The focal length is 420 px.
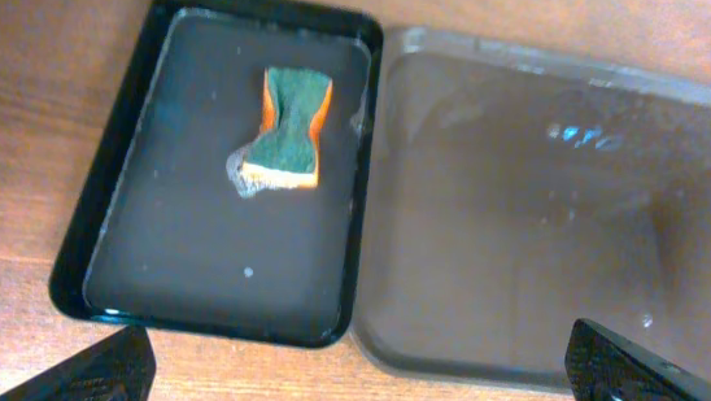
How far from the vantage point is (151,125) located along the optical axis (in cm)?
33.0

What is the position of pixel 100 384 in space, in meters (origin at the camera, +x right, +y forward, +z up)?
(-0.047, 0.078, -0.034)

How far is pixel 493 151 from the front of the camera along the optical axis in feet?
1.214

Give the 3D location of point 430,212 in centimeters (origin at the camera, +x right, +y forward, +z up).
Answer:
(6.1, 34.3, -1.0)

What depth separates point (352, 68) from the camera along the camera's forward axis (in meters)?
0.370

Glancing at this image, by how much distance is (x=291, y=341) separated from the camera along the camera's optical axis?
0.292m

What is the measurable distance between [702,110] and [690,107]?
0.53 inches

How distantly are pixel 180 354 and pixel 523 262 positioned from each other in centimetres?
26.4

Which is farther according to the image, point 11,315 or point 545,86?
point 545,86

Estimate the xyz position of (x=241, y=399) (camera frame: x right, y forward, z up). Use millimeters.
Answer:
(-75, 279, -131)

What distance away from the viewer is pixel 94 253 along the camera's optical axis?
29.4 centimetres

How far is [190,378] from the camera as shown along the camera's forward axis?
0.279m

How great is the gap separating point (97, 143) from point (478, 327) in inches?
12.78

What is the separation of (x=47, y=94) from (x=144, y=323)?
20.4 cm

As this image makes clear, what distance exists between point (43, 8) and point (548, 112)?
0.458m

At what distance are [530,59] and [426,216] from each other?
7.72 inches

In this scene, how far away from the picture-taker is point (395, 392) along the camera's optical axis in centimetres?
29.3

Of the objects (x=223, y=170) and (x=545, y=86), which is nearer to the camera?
(x=223, y=170)

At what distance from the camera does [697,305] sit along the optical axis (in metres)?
0.347

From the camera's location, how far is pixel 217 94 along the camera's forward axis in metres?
0.346

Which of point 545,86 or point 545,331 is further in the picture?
point 545,86
